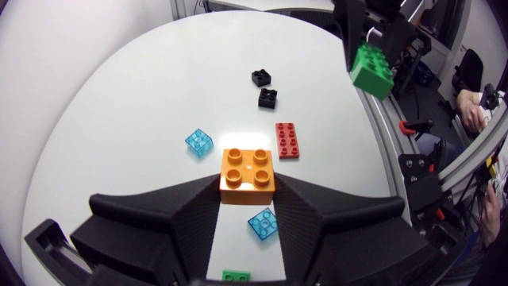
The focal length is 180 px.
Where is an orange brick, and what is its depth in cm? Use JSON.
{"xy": [248, 175], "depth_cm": 10.5}
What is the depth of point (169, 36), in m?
0.595
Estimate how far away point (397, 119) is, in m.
0.263
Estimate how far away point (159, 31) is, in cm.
65.0
